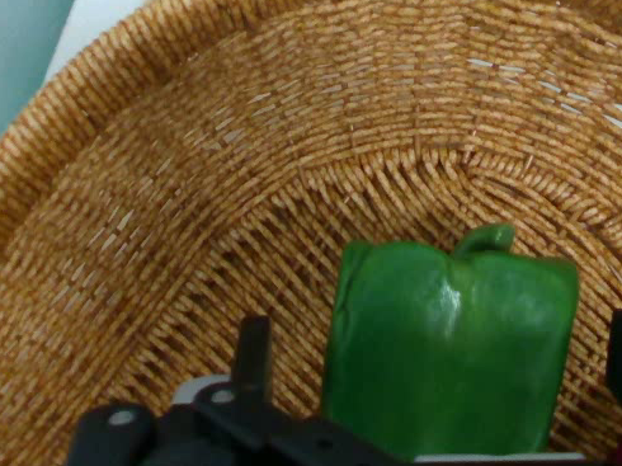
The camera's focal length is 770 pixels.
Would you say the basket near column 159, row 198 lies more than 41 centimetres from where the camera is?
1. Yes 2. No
2
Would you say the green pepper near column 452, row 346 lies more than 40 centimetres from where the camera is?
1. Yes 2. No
2
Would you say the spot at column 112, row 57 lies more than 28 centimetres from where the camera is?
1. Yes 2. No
2
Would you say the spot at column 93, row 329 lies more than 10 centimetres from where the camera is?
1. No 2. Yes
2
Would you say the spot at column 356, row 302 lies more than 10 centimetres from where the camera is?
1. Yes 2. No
1
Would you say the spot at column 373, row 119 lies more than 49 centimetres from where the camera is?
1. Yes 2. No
2
